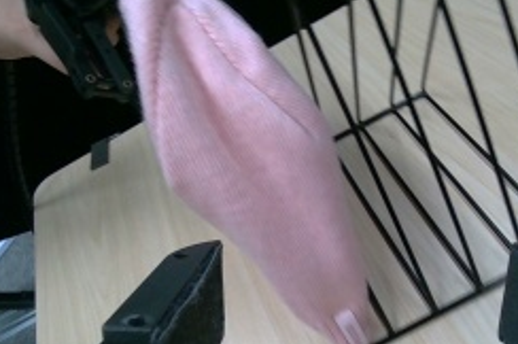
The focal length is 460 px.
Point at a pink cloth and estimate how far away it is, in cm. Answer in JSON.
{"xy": [234, 122], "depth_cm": 19.1}
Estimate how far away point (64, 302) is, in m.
0.39
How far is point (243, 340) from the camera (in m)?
0.32
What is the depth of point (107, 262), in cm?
40.5
